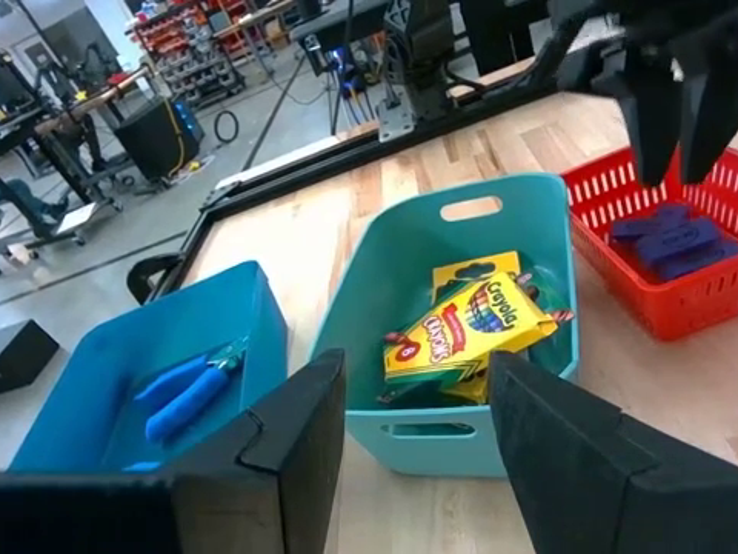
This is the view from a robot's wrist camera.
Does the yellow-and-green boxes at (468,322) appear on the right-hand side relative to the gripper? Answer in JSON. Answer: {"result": true}
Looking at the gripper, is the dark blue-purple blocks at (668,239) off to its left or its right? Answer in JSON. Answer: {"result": "right"}
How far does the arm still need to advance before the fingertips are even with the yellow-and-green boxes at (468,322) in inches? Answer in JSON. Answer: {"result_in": 7.1}
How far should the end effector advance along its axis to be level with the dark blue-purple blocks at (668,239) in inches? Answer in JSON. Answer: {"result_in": 8.7}
